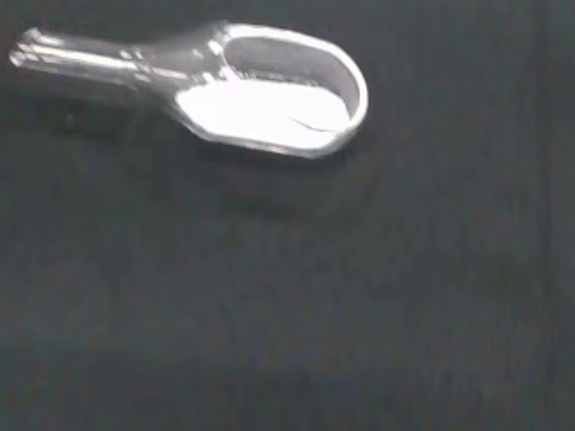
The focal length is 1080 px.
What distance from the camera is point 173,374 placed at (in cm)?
28.7

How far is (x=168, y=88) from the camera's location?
12.78 inches

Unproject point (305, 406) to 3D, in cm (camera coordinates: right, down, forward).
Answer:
(0.5, 5.0, 28.5)

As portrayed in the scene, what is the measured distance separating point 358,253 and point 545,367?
6.0 cm

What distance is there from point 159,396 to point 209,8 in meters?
0.130

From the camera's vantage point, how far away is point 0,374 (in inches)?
11.23

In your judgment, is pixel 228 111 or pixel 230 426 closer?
pixel 230 426

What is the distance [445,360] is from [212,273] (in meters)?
0.068

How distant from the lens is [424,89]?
1.108 feet

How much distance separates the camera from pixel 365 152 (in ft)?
1.066

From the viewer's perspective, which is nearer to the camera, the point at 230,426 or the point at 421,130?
the point at 230,426

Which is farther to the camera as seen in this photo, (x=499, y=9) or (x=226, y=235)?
(x=499, y=9)

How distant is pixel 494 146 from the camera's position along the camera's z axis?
32.9 cm

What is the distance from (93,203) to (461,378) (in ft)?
0.373

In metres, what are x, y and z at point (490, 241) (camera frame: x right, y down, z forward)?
(0.059, 0.008, 0.313)

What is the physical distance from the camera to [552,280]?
30.7cm

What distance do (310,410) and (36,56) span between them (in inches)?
5.38

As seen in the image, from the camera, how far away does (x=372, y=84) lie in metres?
0.338

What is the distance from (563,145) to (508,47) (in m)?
0.040

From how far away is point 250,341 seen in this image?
0.293 m

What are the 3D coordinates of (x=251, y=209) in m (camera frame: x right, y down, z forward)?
(-0.010, -0.002, 0.313)
